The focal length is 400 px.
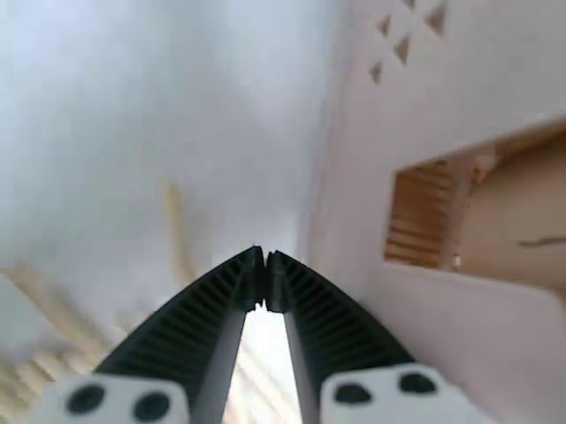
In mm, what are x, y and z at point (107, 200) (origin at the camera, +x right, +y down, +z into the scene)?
(-59, -3, 140)

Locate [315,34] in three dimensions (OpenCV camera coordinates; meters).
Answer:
(0.015, -0.071, 0.165)

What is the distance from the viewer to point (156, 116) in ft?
0.479

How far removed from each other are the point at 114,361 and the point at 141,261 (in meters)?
0.058

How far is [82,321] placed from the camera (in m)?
0.137

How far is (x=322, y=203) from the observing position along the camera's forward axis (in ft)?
0.520

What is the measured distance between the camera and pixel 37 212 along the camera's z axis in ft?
0.446

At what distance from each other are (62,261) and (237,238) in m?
0.060

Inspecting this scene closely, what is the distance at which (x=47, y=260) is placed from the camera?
0.445 ft

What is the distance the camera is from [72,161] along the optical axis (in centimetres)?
13.8

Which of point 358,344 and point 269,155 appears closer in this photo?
point 358,344

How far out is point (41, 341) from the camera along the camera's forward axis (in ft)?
0.440

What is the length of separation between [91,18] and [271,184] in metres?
0.087

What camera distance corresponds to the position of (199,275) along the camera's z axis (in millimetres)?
145

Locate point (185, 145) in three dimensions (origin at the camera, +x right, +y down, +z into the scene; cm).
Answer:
(-3.4, -2.3, 14.7)

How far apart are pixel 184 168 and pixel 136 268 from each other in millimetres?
39

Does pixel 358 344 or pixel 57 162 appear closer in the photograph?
pixel 358 344

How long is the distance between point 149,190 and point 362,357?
0.093 m

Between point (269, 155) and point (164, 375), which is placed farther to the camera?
point (269, 155)

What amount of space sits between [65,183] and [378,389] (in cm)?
11.8

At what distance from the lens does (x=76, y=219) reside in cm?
13.8
